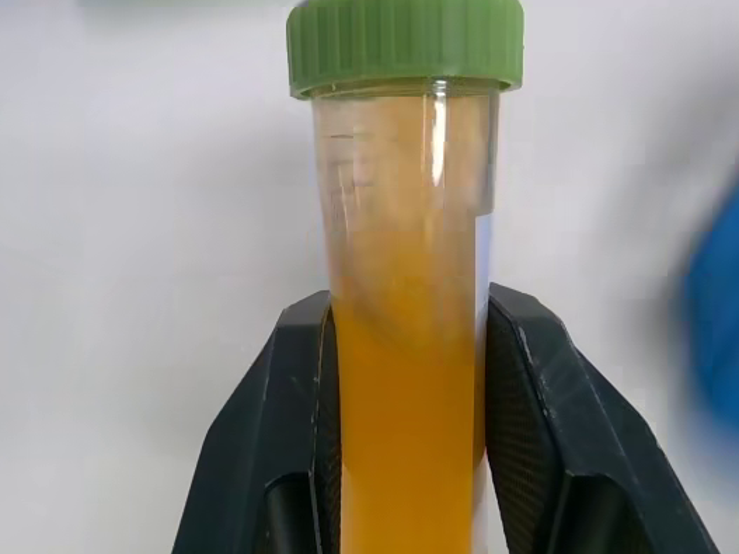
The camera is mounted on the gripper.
Could you work out the distance between pixel 351,393 and pixel 435,129?
Options: 3.9cm | 2.3cm
3.9cm
Quick one: depth of the yellow tube at 408,337?
Options: 3.9cm | 1.0cm | 7.8cm | 2.0cm
7.8cm
Estimate the real-world distance between pixel 363,201 and the yellow tube at 408,337.
2.0cm
How far off is pixel 463,234 from pixel 408,97?
Options: 3.1cm | 2.0cm | 4.9cm
2.0cm
Range to pixel 462,44?
Options: 3.3cm | 6.9cm | 1.6cm | 14.2cm
6.9cm
